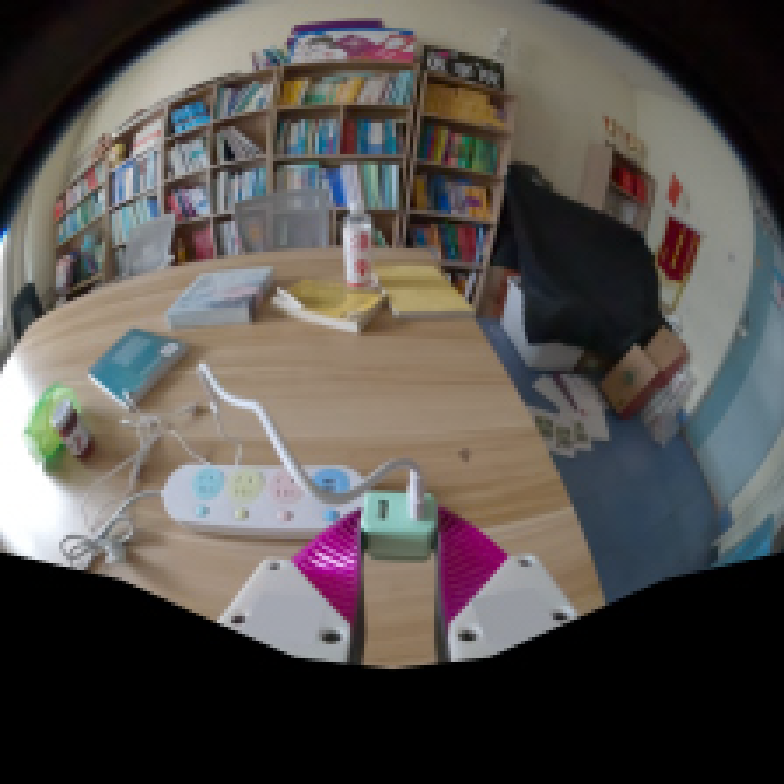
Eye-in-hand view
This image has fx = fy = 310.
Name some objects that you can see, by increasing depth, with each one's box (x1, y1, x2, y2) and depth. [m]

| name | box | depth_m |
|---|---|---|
| white power strip | [161, 466, 360, 539] | 0.273 |
| gray book | [168, 266, 273, 329] | 0.556 |
| yellow book | [270, 280, 385, 332] | 0.585 |
| yellow book | [374, 266, 476, 318] | 0.665 |
| gray chair | [234, 189, 329, 252] | 1.233 |
| cardboard box | [602, 346, 658, 420] | 1.391 |
| cardboard box | [500, 276, 584, 371] | 1.652 |

